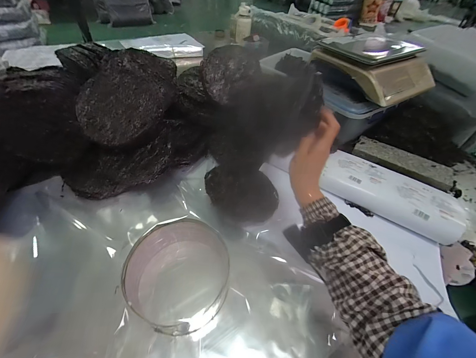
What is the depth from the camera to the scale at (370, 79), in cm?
78.3
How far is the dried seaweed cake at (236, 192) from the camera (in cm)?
59.2
